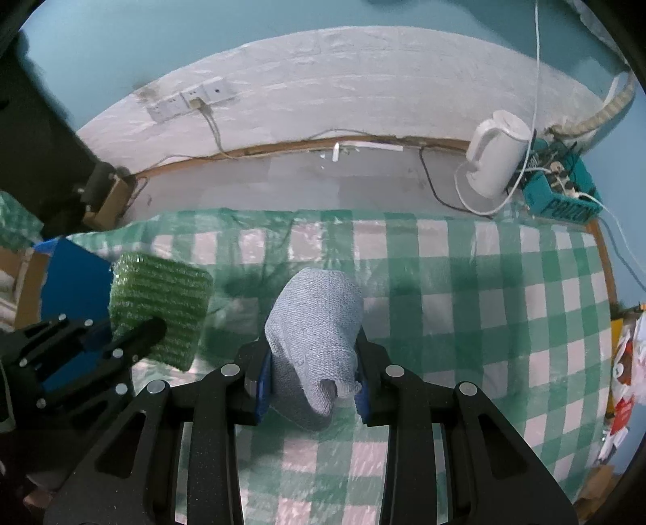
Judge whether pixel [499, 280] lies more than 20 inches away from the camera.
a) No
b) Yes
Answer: a
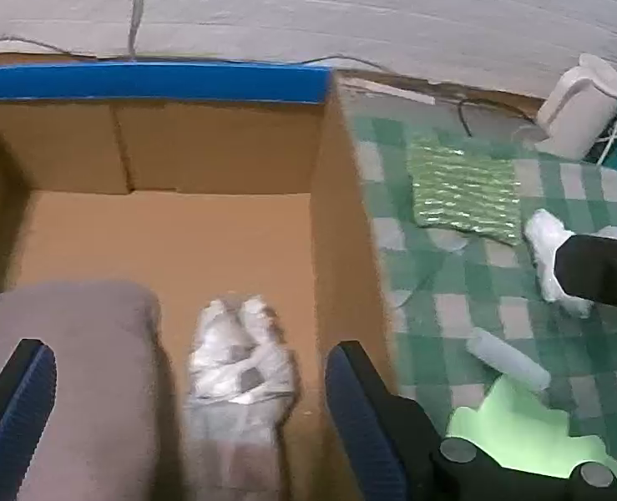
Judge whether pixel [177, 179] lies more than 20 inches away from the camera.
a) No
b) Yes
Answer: a
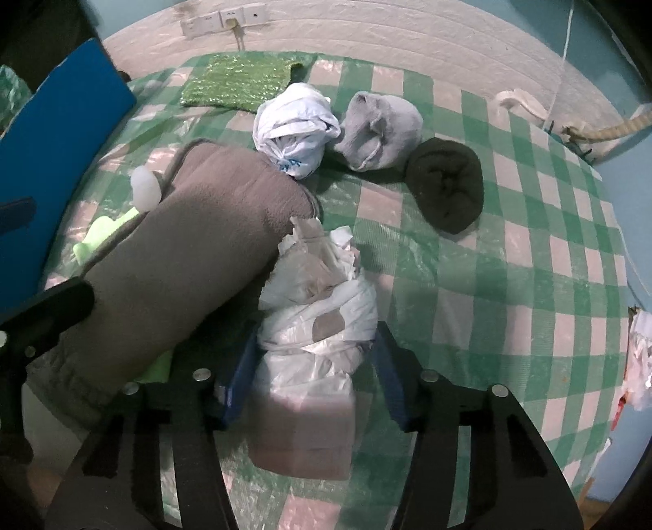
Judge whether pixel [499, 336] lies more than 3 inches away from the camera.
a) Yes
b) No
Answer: a
